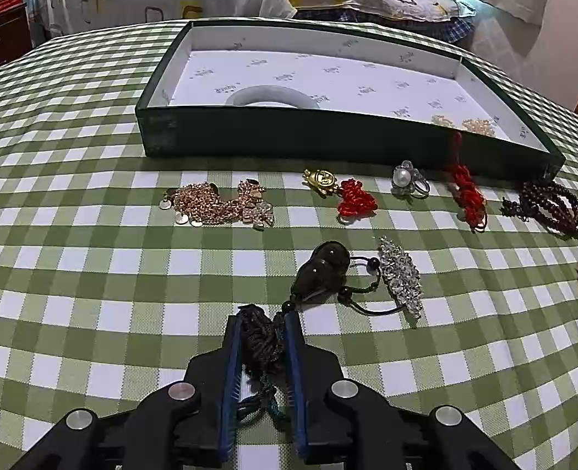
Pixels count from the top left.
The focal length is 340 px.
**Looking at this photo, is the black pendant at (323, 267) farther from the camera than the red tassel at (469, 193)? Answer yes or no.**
no

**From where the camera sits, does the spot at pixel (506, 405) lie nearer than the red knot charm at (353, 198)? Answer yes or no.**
yes

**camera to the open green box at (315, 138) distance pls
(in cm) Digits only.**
19.3

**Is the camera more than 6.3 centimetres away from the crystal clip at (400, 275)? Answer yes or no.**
yes

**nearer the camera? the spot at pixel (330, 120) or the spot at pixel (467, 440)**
spot at pixel (467, 440)

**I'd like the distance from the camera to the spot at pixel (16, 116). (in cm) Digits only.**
22.1

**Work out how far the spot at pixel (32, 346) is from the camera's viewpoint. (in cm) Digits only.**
10.7

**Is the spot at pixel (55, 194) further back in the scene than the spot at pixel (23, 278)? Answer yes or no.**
yes

